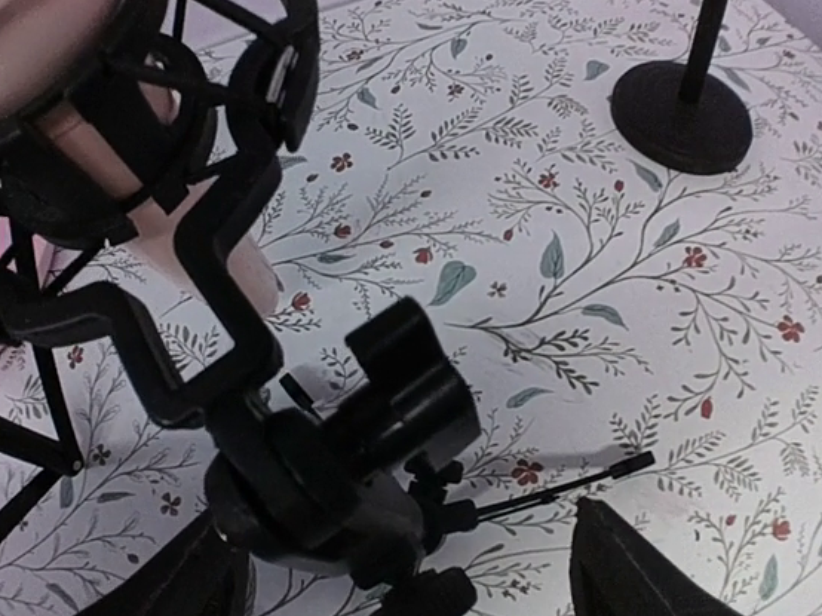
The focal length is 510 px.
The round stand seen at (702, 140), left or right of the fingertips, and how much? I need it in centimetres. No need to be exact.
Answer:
right by 20 centimetres
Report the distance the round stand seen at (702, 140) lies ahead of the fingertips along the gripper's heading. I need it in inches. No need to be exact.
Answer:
approx. 10 inches
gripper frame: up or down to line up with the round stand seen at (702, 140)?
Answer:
up
